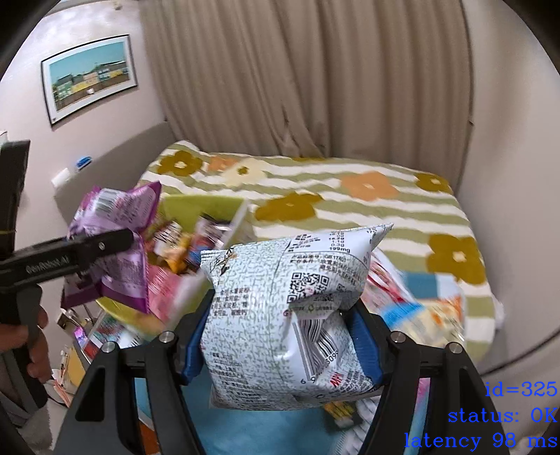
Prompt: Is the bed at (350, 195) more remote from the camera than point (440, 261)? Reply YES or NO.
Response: YES

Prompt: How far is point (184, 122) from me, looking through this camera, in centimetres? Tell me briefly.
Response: In camera coordinates, point (184, 122) has a depth of 139.3 cm.

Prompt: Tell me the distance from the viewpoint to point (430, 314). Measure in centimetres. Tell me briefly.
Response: Point (430, 314) lies at roughly 21.1 cm from the camera.

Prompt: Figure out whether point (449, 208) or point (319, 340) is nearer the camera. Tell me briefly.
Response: Comparing point (319, 340) and point (449, 208), the smaller distance from the camera belongs to point (319, 340).

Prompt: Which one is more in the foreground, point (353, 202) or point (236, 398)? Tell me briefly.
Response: Of point (353, 202) and point (236, 398), nearest the camera position is point (236, 398).

